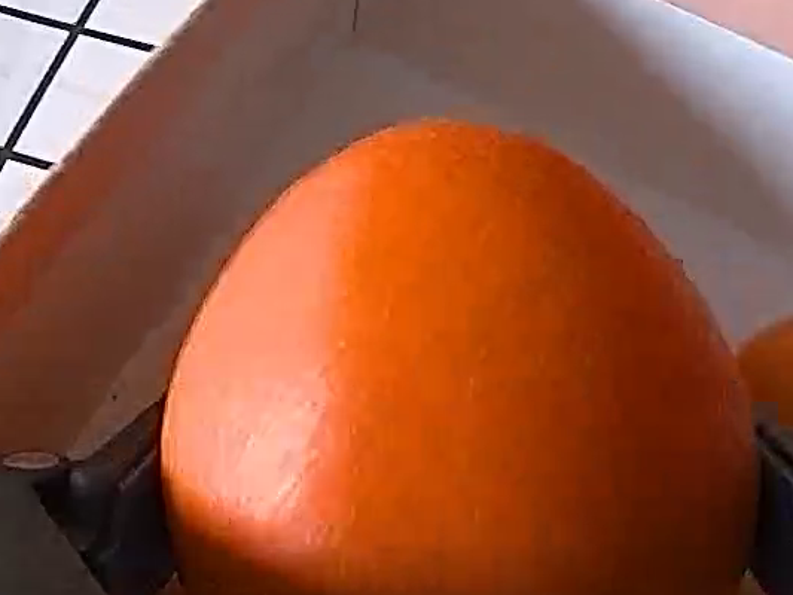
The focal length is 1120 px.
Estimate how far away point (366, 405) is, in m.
0.094
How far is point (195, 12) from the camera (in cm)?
16.7
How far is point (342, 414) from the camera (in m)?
0.095
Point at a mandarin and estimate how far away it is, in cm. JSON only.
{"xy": [464, 466], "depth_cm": 9.2}
